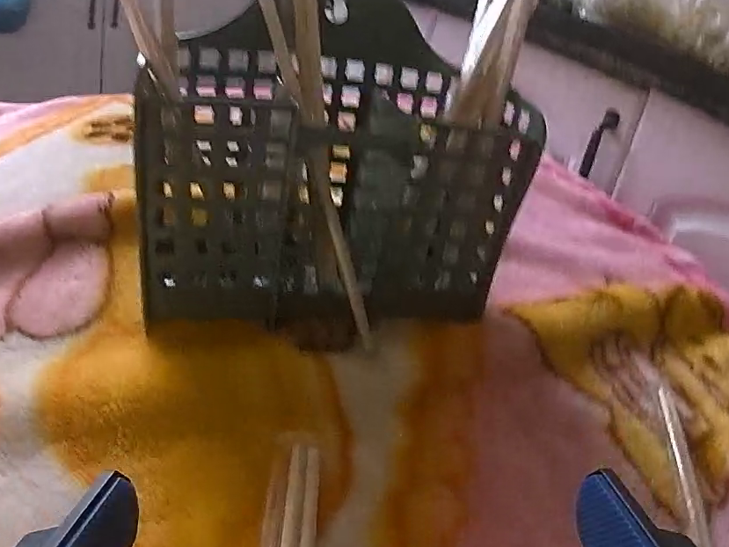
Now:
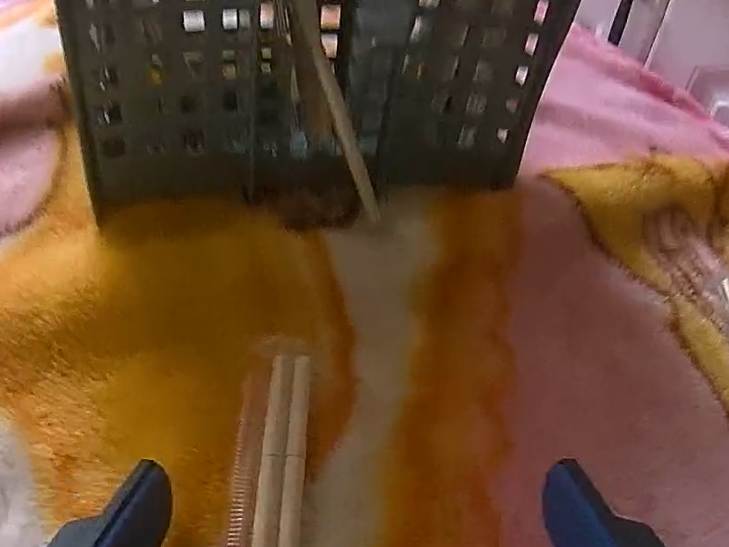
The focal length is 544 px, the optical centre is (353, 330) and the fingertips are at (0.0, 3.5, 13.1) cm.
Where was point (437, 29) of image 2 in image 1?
[423, 194]
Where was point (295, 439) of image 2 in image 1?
[309, 507]
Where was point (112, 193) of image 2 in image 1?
[162, 312]
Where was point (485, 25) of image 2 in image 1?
[461, 191]
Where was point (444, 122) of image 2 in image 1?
[426, 267]
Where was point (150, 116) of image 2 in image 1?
[196, 254]
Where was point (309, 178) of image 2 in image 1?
[318, 310]
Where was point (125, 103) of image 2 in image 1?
[177, 241]
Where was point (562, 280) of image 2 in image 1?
[517, 394]
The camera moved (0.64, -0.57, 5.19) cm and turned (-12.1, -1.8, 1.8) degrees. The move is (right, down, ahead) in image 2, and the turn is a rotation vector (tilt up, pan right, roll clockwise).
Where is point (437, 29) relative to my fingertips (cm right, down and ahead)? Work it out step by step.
In image 1: (423, 194)
Lens distortion: too large to triangulate
Depth ≈ 16.3 cm
Right of the camera ≈ 2.8 cm
Down from the camera ≈ -10.2 cm
From the fingertips = (right, down, depth) − fingertips = (2.8, -10.2, 16.3) − (0.0, 3.5, 13.1) = (2.8, -13.7, 3.2) cm
Between the fingers? no
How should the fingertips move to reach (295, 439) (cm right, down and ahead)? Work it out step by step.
In image 1: (309, 507)
Lens distortion: too large to triangulate
Depth ≈ 13.4 cm
Right of the camera = (x − centre x) × depth ÷ focal length = (295 − 353) × 13.4 ÷ 544 = -1.4 cm
Down from the camera = (y − centre y) × depth ÷ focal length = (439 − 330) × 13.4 ÷ 544 = 2.7 cm
From the fingertips = (right, down, depth) − fingertips = (-1.4, 2.7, 13.4) − (0.0, 3.5, 13.1) = (-1.4, -0.8, 0.3) cm
Between the fingers? maybe
